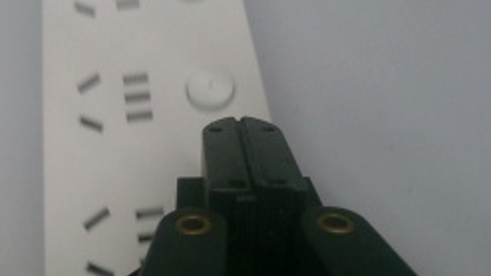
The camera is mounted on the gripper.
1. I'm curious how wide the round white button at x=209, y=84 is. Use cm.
1.4 centimeters.
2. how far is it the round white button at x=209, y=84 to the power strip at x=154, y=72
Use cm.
1.8 centimeters.
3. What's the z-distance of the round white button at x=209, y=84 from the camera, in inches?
5.1 inches.
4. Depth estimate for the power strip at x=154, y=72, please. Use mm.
132 millimeters.
